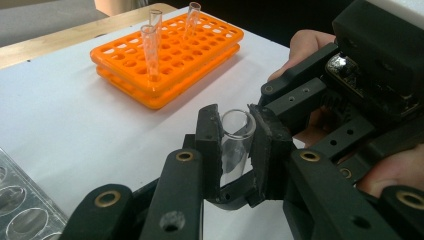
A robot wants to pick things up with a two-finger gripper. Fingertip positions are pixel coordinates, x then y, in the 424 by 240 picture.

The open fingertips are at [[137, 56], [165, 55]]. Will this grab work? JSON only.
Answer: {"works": true}

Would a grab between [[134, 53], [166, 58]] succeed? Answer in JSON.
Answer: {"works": true}

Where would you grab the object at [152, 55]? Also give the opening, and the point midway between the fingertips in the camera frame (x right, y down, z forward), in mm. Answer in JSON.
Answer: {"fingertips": [[132, 55], [169, 55]], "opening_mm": 40, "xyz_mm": [-67, -72, 241]}

